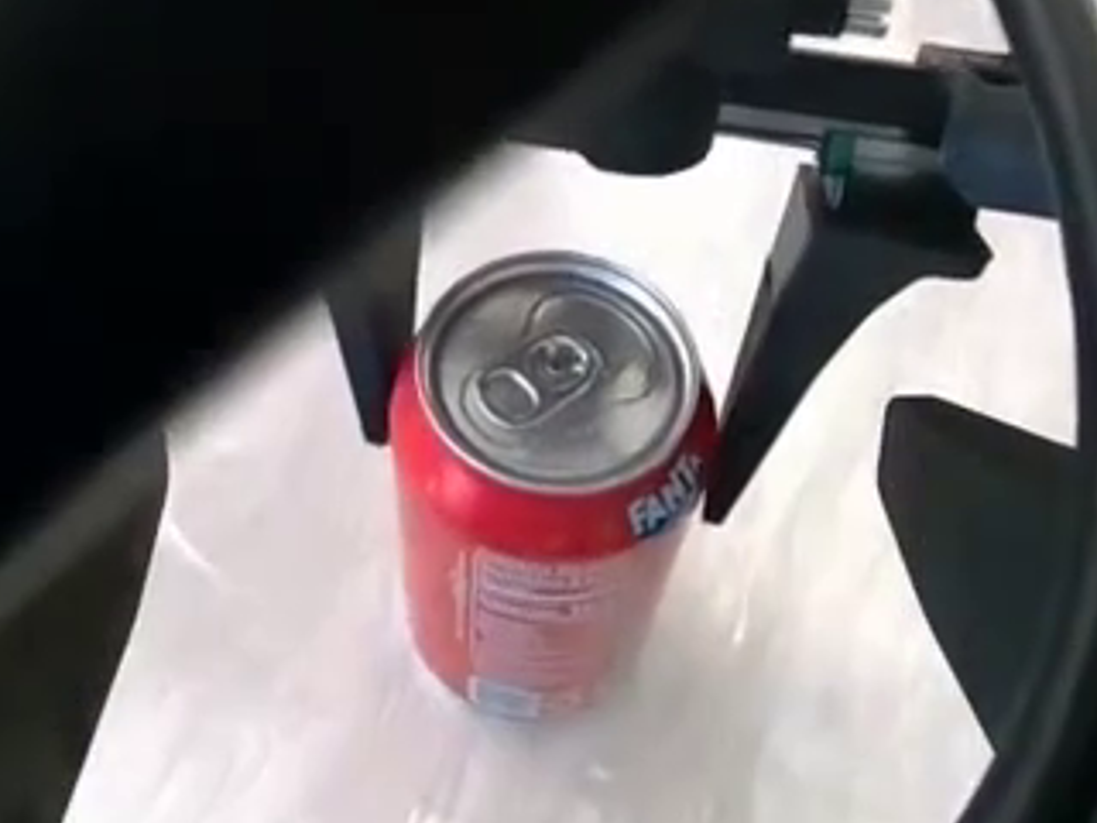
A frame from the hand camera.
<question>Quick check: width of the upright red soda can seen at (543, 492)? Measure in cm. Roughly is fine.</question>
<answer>6 centimeters</answer>
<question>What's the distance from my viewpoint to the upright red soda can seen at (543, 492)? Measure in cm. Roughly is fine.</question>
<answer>21 centimeters</answer>
